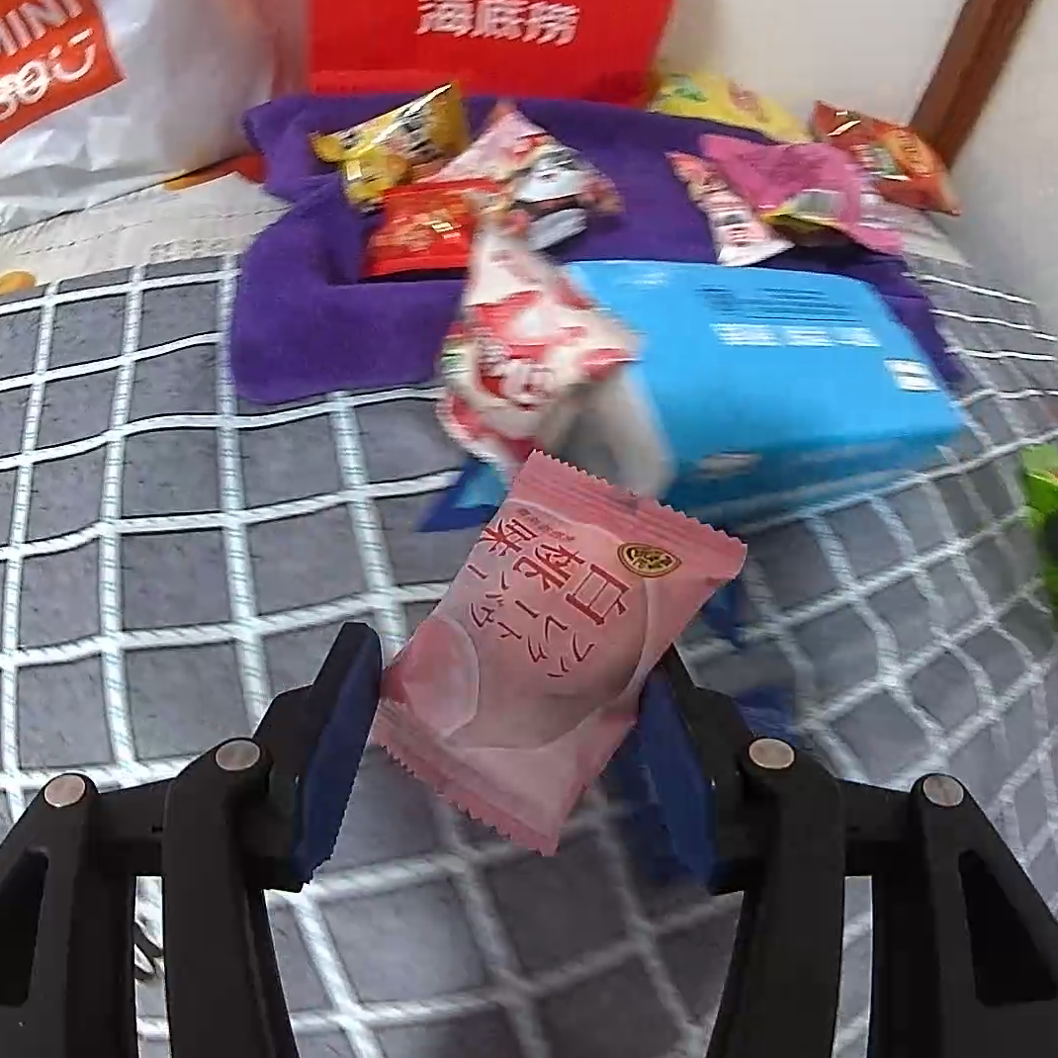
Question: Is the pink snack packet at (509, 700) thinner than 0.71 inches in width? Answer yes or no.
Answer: no

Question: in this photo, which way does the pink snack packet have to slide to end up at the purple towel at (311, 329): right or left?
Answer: left

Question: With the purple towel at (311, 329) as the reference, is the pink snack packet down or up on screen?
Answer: down

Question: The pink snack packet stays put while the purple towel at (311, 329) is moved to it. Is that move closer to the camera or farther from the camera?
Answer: closer

